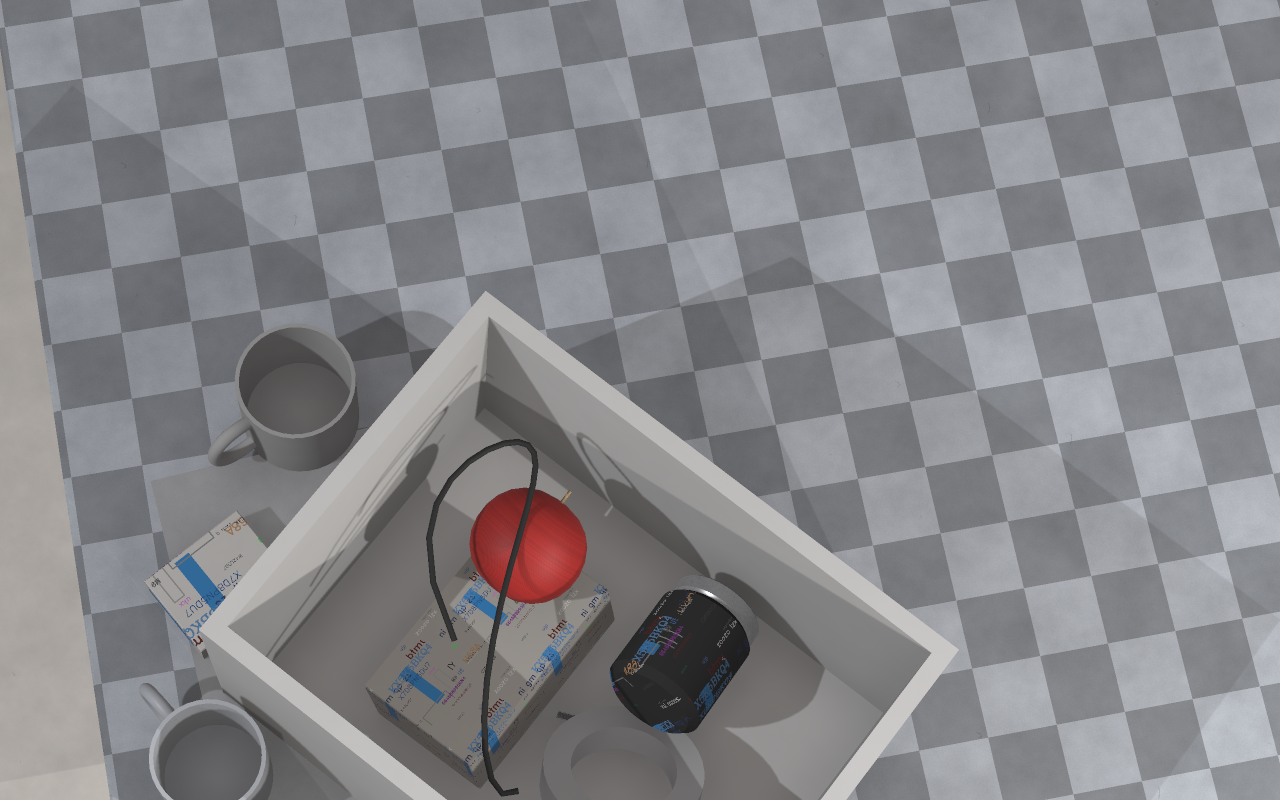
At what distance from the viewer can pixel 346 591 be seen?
6.870ft

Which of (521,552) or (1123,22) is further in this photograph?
(1123,22)

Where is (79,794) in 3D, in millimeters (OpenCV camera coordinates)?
(-581, 409, 2958)

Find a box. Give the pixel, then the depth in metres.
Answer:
(205, 575), 2.066 metres

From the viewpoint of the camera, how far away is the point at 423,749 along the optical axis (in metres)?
2.064

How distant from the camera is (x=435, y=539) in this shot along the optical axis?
6.921 ft

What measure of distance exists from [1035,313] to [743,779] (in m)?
0.430

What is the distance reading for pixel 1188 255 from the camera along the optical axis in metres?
2.218

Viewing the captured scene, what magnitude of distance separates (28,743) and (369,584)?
1.001 meters

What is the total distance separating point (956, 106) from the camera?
2241mm

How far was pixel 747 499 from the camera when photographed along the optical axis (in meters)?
1.909

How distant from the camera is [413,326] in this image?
2159 mm

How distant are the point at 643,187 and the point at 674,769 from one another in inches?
18.18

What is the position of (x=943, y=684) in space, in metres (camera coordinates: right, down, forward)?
(0.224, 0.210, 2.107)

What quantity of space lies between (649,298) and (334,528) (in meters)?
0.354

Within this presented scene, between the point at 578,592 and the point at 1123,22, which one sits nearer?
the point at 578,592

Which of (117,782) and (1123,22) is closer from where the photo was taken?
(117,782)

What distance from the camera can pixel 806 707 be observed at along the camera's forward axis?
82.34 inches
